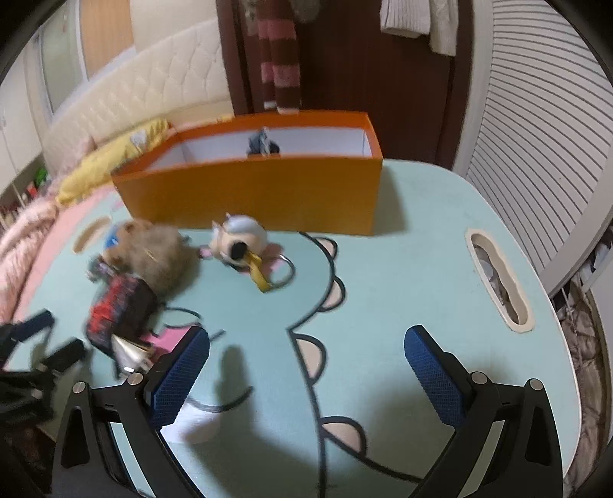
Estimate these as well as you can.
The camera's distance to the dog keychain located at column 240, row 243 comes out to 14.3 centimetres.
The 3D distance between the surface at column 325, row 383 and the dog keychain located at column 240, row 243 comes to 9.6 centimetres.
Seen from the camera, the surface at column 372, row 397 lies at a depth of 10.2 centimetres.
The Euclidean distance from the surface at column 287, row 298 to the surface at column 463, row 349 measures 11.6 centimetres.
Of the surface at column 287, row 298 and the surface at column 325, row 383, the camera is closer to the surface at column 325, row 383.
